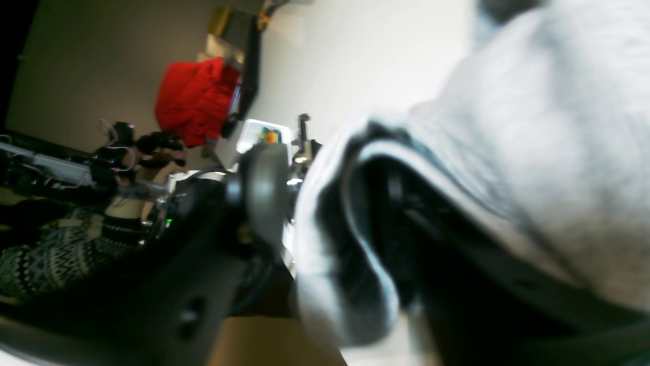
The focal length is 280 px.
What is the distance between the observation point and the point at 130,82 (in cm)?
268.1

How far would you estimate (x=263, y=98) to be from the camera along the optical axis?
706 mm

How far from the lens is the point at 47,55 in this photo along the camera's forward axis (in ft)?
8.134

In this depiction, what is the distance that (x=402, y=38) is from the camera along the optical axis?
30.8cm

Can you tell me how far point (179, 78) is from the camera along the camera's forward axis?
173.2 centimetres

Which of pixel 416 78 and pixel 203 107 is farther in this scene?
pixel 203 107

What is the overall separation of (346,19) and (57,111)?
326.9cm

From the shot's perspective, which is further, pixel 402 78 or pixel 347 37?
pixel 347 37

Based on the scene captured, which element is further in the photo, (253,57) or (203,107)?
(203,107)

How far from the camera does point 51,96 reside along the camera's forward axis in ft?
8.195

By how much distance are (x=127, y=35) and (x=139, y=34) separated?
0.102 m

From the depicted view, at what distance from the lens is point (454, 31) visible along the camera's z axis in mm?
252

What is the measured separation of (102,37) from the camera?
2608mm

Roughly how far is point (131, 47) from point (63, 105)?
0.821 metres

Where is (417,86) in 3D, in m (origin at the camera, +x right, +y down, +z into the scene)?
(0.089, -0.095, 0.271)

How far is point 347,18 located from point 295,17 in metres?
0.284

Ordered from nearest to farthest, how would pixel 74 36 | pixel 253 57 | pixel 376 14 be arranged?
pixel 376 14
pixel 253 57
pixel 74 36

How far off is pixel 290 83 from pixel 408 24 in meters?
0.313

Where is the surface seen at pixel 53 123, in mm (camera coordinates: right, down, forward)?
(-2492, -550, 2507)

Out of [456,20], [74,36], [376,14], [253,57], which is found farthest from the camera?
[74,36]

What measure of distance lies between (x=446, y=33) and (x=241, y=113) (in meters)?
0.716

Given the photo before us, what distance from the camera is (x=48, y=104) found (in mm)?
2494

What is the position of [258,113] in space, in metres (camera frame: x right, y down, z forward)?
(-0.171, -0.179, 0.708)
